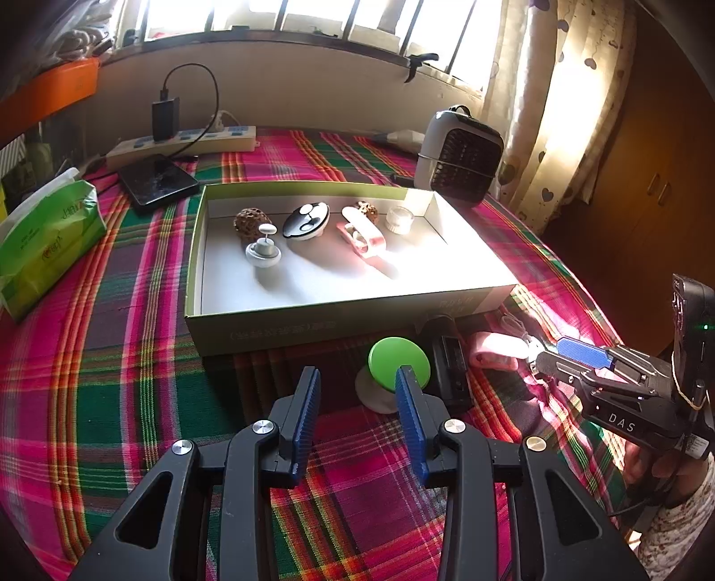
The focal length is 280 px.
Range to point 305,174?
A: 526 millimetres
B: 317 millimetres
Answer: B
Range to the small grey fan heater at 460,154?
A: 198 millimetres
B: 302 millimetres
Answer: B
Range to the pink case at 496,350?
A: 243 millimetres
B: 169 millimetres
Answer: B
Range to the black block at 449,363?
A: 321 millimetres
B: 680 millimetres
C: 151 millimetres
Answer: C
